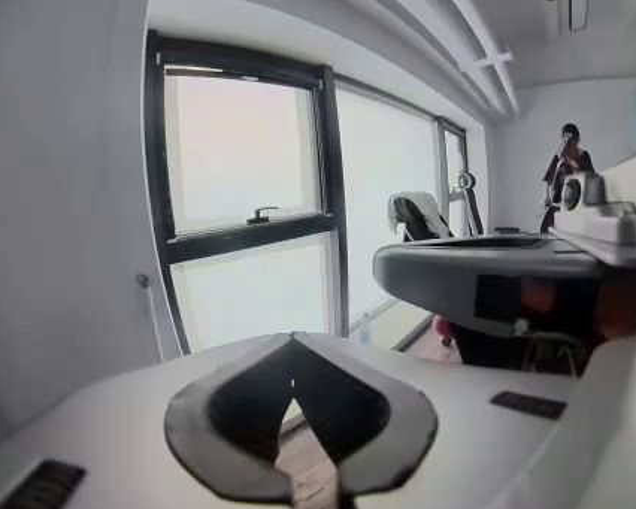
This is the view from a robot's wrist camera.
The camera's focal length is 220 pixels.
Query: Who's farther from the camera here, the point at (363, 227) or the point at (281, 253)?
[A] the point at (281, 253) [B] the point at (363, 227)
Result: [B] the point at (363, 227)
Query: Need to know the nearer one: the point at (460, 145) or the point at (394, 55).
[A] the point at (394, 55) [B] the point at (460, 145)
Result: [A] the point at (394, 55)
Query: Which of the point at (217, 200) or the point at (359, 336) is the shorter distance from the camera?
[A] the point at (359, 336) [B] the point at (217, 200)
Result: [B] the point at (217, 200)
